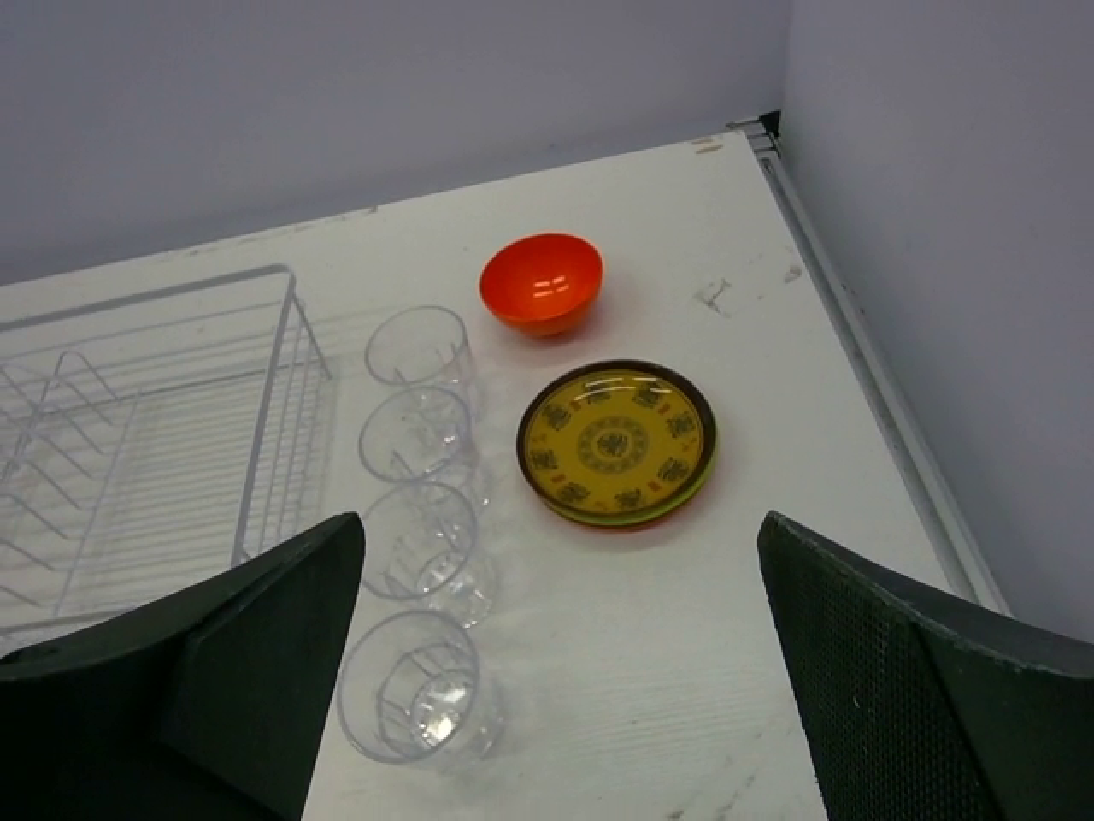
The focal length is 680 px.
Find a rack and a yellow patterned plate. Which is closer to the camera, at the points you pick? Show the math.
Rack: pixel (164, 419), depth ~ 65.5 cm
Yellow patterned plate: pixel (617, 440), depth ~ 52.4 cm
Depths: 52.4 < 65.5
Closer: yellow patterned plate
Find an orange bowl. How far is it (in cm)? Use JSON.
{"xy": [541, 283], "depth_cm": 63.6}
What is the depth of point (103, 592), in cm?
55.0
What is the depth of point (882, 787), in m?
0.091
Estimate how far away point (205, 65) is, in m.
0.696
